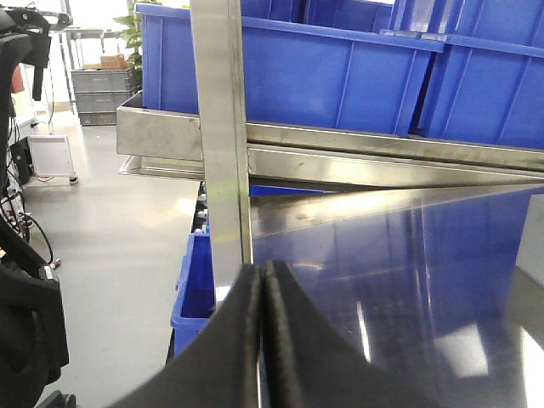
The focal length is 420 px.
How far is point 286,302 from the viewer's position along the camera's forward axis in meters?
0.09

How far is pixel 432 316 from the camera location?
34.5 cm

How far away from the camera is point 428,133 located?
27.74 inches

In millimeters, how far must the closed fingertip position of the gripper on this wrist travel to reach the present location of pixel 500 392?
238

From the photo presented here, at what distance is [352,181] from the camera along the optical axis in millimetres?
638

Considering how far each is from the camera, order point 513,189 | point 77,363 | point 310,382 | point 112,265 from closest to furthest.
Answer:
point 310,382
point 513,189
point 77,363
point 112,265

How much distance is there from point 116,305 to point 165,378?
1.77 m

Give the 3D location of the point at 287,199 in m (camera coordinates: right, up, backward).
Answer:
(0.036, -0.019, -0.614)

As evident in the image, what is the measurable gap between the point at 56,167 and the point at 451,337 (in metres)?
3.05

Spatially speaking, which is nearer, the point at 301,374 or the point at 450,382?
the point at 301,374

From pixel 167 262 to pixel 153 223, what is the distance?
1.462 ft

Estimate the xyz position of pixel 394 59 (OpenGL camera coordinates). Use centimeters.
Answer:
(20.4, 19.8, -65.4)

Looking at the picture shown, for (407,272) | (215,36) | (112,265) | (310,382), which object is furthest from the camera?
(112,265)

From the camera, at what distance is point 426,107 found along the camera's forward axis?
71.0cm

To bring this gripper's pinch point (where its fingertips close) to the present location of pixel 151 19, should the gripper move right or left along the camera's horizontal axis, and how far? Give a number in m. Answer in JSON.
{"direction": "left", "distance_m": 0.164}

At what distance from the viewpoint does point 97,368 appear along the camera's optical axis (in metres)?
1.36

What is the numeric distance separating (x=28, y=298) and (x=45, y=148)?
2.43 metres

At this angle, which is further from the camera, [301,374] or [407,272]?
[407,272]

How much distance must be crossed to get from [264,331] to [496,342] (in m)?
0.29

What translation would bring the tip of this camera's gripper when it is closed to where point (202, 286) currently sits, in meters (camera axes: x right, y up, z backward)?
(-0.165, -0.242, -1.017)

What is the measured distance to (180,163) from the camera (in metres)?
0.66

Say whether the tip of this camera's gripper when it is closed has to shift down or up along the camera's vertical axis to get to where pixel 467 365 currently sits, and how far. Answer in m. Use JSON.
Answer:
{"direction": "down", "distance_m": 0.095}

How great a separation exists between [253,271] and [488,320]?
30.7cm

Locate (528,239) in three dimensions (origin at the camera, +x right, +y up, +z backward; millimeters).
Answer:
(260, -52, -416)

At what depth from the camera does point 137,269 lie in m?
1.95

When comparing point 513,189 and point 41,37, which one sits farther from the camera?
point 41,37

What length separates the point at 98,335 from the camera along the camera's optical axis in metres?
1.51
